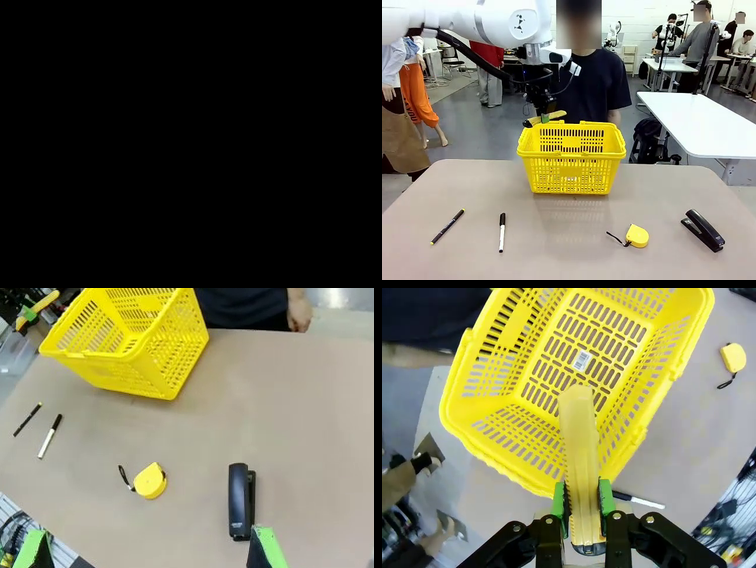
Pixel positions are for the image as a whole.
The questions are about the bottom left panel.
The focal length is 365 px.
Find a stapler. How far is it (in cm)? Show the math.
Position in the image: (239, 499)
Endpoints: (242, 463), (242, 540)
Span in the image = 540 - 463 = 77 px
True span ≈ 11.8 cm
Depth = focal length × true span / span in the image = 365 × 11.8 / 77 = 55.9 cm
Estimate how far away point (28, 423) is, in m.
1.064
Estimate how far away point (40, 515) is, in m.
0.809
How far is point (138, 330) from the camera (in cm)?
97.7
